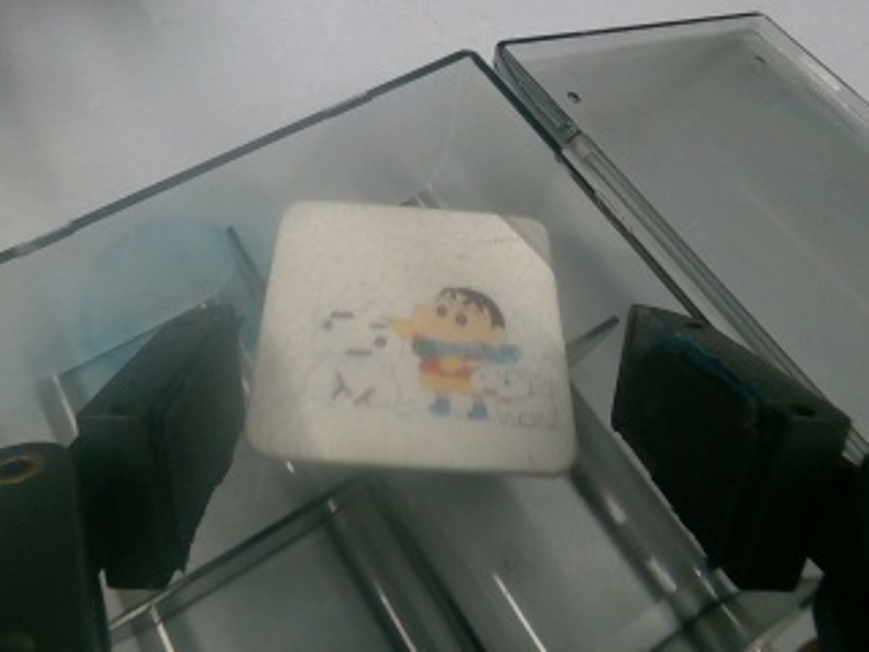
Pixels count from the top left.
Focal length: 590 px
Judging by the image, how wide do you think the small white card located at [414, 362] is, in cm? 5.5 centimetres.
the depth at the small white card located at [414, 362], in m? 0.106 metres.
